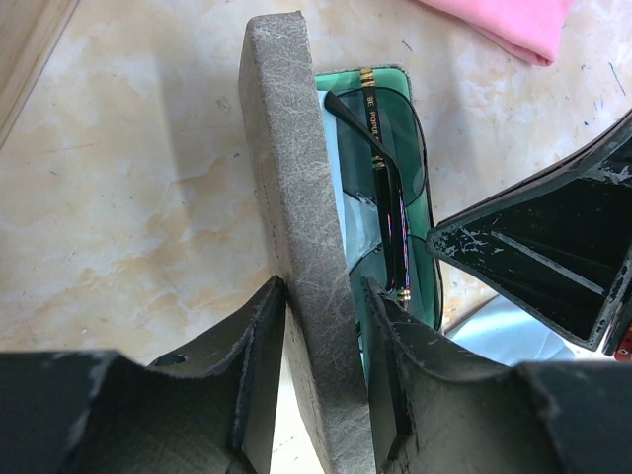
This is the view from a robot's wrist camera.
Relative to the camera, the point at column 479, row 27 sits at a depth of 0.214 metres.
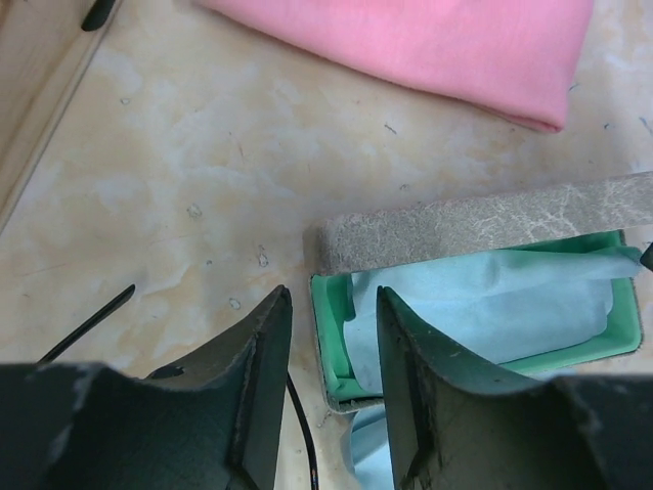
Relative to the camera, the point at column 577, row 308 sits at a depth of 0.200 metres.
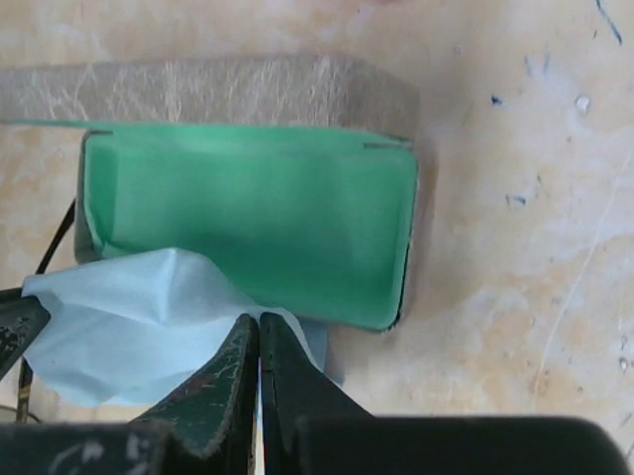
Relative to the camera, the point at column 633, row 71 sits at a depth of 0.167 metres.
